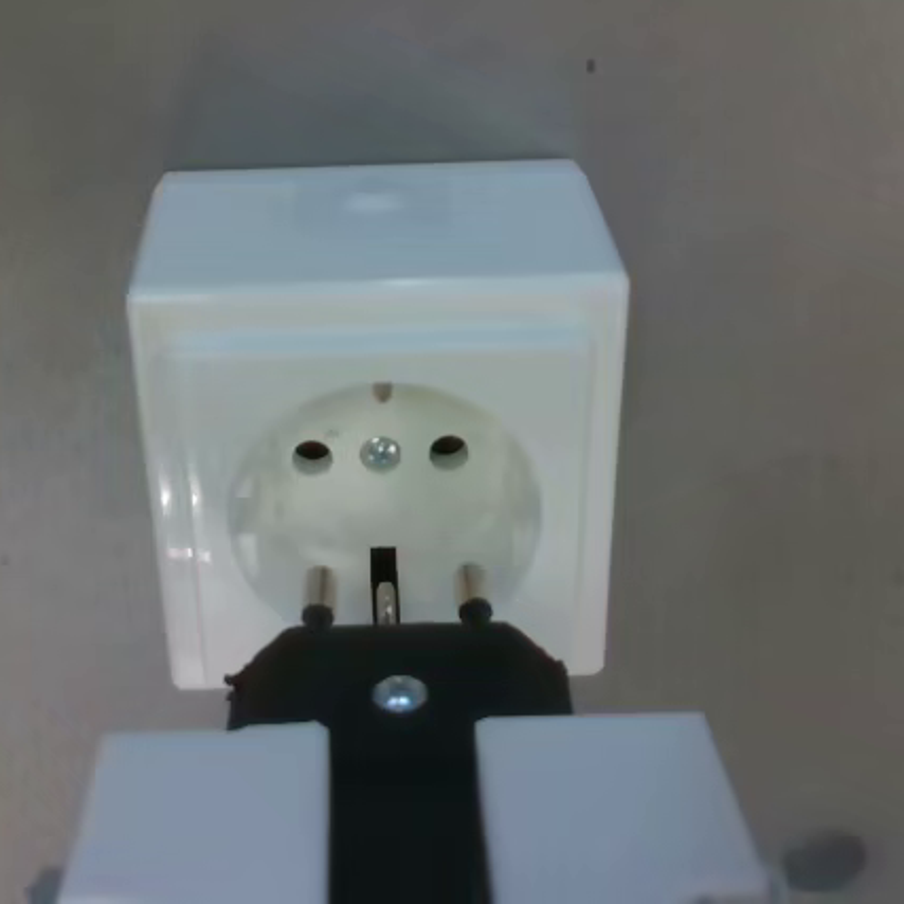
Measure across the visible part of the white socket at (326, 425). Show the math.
True span: about 5.9 cm
Endpoints: (142, 431), (616, 416)
Apparent span = sqrt((616 - 142)^2 + (431 - 416)^2) = 474 px
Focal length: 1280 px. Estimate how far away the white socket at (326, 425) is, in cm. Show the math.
Distance = focal length * true span / apparent span = 1280 * 5.9 / 474 = 15.9 cm
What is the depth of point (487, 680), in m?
0.115
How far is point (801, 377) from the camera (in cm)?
21.1
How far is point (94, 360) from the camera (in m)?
0.206
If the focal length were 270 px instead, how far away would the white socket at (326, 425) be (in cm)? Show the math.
Distance = focal length * true span / apparent span = 270 * 5.9 / 474 = 3.4 cm
